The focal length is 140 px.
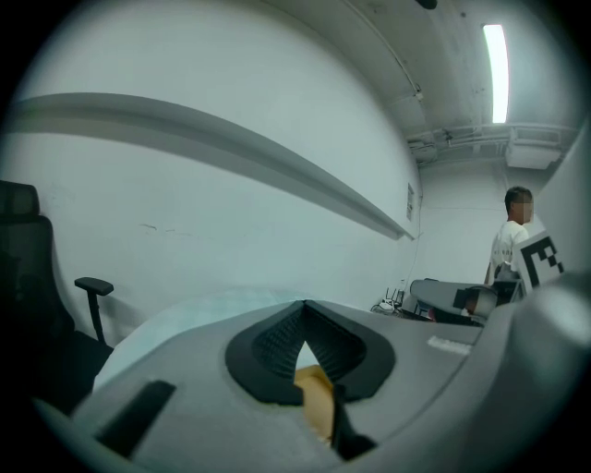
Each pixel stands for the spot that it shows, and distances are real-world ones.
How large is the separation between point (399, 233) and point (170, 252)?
2.820 meters

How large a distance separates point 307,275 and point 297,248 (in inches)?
8.91

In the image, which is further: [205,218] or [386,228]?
[386,228]

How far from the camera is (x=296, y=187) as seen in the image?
2.985 ft

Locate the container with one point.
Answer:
(317, 399)

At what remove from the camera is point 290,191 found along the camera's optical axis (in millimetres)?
885

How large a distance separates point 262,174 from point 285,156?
0.169 metres

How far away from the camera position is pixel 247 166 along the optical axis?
71.9 cm

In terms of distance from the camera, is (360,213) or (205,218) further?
(360,213)

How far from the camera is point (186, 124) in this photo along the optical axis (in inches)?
18.95

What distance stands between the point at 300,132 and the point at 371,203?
0.859m

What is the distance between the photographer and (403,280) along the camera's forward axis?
2.421m

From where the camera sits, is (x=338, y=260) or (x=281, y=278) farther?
(x=338, y=260)

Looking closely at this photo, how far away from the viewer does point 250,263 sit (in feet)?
2.518

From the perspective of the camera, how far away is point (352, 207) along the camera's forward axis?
4.145 feet

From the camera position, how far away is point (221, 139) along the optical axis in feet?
2.016

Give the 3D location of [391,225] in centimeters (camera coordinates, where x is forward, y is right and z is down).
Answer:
(174.1, 130.7, -12.6)

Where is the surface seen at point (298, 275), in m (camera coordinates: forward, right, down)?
(0.962, 0.007, 0.290)
